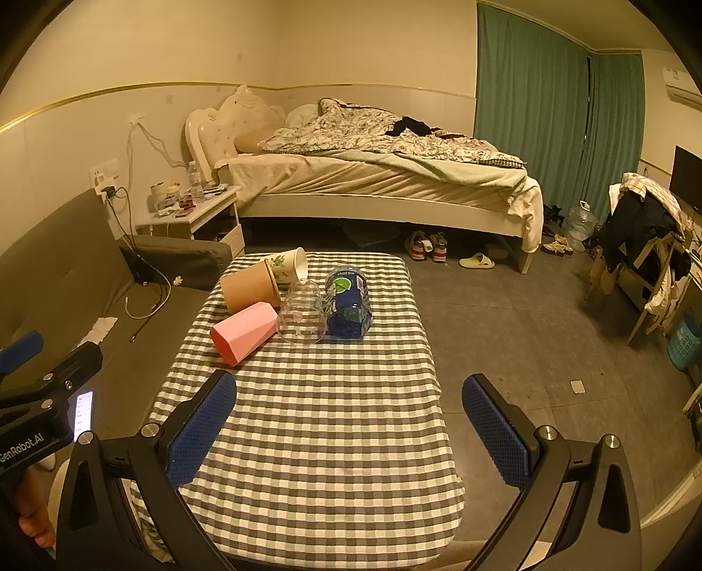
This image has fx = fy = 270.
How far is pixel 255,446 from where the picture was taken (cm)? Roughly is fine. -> Depth: 27 centimetres.
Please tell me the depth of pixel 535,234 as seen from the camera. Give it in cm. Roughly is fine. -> Roughly 131 centimetres from the viewpoint.
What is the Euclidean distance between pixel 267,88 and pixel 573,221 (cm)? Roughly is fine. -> Looks like 325 centimetres.
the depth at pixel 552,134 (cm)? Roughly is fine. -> Around 204 centimetres.
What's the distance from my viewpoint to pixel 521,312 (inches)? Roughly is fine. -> Looks like 48 inches.
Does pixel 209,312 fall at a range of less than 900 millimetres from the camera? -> Yes.
